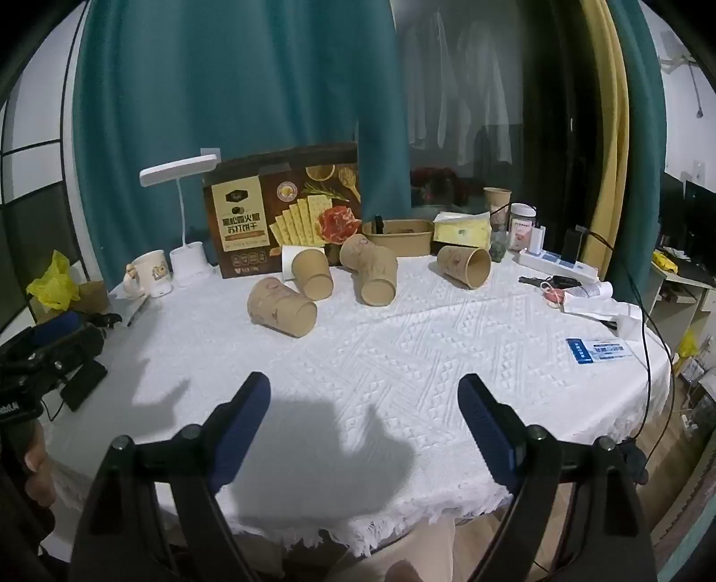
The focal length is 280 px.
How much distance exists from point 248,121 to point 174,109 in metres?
0.211

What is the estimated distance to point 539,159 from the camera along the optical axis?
0.885m

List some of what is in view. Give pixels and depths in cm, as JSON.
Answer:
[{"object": "lamp", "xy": [179, 174], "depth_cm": 38.4}, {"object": "white-clothed desk", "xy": [447, 358], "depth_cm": 31.9}, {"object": "cracker box", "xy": [282, 210], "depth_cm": 51.1}]

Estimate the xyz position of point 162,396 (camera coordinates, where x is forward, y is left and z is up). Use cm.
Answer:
(26.8, 25.9, -12.5)

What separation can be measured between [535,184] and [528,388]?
42.79 inches

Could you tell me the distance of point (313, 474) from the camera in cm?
20.1

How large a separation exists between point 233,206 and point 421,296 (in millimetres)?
410

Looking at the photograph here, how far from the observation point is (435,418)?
246 millimetres

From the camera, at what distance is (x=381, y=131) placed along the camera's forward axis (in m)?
0.522

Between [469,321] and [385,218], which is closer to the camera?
[469,321]

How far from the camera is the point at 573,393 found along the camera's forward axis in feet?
0.771

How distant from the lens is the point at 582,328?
12.78 inches

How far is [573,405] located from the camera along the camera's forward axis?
222 mm

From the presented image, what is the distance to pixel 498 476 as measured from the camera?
64 millimetres

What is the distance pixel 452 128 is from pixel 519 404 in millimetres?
1146

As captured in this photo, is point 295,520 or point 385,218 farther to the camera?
point 385,218

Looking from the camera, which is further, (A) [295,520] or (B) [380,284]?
(B) [380,284]

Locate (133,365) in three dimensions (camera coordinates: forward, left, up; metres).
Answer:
(0.309, 0.362, -0.104)
